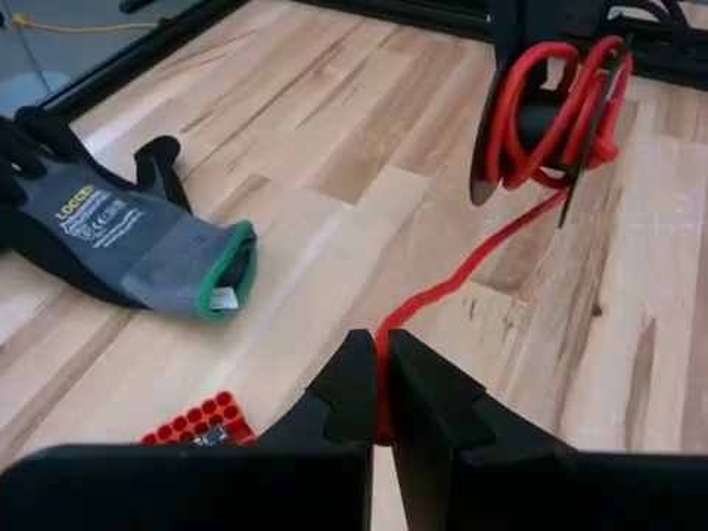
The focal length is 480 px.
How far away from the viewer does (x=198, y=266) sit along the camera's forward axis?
0.890ft

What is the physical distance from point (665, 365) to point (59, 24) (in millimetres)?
2930

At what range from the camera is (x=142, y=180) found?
13.36 inches

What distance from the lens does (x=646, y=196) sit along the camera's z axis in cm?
35.7

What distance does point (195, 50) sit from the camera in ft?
1.606

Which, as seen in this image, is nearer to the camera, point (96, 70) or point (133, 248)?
point (133, 248)

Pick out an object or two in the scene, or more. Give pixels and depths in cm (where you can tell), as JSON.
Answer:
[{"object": "red cord", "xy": [381, 338]}, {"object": "grey-and-black glove", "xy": [99, 221], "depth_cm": 30.2}]

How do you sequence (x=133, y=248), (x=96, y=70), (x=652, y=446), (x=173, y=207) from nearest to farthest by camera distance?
(x=652, y=446) < (x=133, y=248) < (x=173, y=207) < (x=96, y=70)

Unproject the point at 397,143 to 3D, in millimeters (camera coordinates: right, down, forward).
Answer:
(34, -99, 392)

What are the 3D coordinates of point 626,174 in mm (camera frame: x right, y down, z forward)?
(204, -68, 372)

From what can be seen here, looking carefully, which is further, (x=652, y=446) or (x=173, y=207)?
(x=173, y=207)

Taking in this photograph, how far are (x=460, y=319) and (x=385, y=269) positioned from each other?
5.7 centimetres

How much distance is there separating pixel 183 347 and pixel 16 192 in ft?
0.488

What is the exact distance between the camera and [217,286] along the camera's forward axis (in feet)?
0.926

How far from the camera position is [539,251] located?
1.054 feet

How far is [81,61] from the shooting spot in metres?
2.090

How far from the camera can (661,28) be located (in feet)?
1.522

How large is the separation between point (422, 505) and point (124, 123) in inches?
16.96
